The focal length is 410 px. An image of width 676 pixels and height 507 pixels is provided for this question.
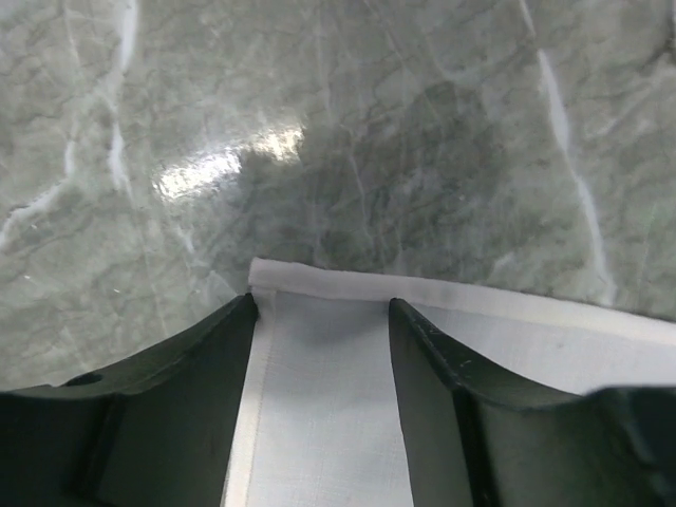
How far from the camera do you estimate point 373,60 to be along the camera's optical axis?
0.127m

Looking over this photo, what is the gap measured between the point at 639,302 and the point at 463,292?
6.8 cm

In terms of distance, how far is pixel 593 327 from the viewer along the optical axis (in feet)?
0.518

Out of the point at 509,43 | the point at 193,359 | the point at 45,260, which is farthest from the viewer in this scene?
the point at 45,260

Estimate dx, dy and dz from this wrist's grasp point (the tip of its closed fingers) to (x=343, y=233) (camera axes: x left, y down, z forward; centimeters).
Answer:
(-0.8, -2.5, -0.4)

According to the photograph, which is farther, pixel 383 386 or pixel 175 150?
pixel 383 386

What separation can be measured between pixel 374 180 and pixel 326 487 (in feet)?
0.450

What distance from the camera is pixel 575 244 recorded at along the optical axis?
0.147 metres

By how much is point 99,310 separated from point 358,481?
13.0cm

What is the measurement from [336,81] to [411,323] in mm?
78

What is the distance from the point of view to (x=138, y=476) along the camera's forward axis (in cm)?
6.8

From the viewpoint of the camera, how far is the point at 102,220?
0.143 meters

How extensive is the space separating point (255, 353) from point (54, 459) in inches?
4.35

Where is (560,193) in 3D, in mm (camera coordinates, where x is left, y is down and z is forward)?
(-77, -21, 141)

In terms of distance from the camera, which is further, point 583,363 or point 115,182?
point 583,363

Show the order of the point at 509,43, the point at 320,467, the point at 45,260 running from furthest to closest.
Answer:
the point at 320,467, the point at 45,260, the point at 509,43

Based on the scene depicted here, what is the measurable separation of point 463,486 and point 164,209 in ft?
0.401

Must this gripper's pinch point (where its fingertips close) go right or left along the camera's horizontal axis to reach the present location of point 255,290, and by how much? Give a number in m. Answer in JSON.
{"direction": "left", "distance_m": 0.024}

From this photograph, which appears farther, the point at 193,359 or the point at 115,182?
the point at 115,182

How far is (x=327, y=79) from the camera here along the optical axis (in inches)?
5.07

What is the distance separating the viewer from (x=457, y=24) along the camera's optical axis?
0.124 m

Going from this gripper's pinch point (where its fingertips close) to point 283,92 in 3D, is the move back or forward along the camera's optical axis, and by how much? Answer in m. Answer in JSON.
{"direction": "back", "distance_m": 0.019}

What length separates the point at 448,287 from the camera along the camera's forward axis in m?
0.152

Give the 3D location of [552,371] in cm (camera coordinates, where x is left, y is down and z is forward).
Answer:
(-8.7, 4.6, 16.4)

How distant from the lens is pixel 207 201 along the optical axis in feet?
0.463

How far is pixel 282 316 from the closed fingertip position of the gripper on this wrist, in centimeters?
1.6

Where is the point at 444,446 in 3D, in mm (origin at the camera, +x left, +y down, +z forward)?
(-19, 33, 71)
